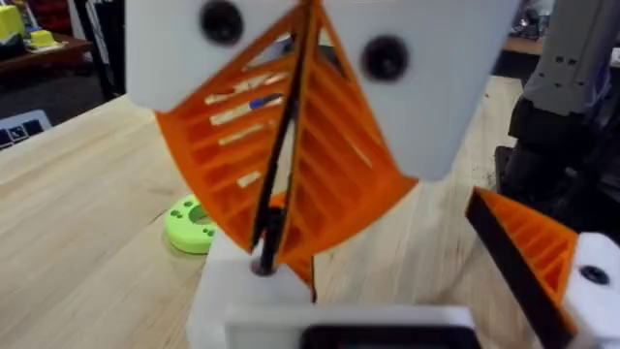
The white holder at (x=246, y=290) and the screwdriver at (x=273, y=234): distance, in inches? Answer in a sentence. The actual distance between the white holder at (x=246, y=290) and the screwdriver at (x=273, y=234) is close to 1.3 in.
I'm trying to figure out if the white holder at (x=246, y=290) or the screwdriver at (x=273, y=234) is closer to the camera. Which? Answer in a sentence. From the camera's viewpoint, the closer of the white holder at (x=246, y=290) and the screwdriver at (x=273, y=234) is the white holder.
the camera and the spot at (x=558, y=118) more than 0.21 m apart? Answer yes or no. Yes
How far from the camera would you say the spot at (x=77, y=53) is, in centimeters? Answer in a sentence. The estimated depth of the spot at (x=77, y=53) from the camera is 140.1 cm.
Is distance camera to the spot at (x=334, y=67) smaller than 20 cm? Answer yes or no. Yes
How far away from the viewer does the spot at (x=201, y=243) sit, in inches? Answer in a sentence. The spot at (x=201, y=243) sits 14.2 in from the camera.
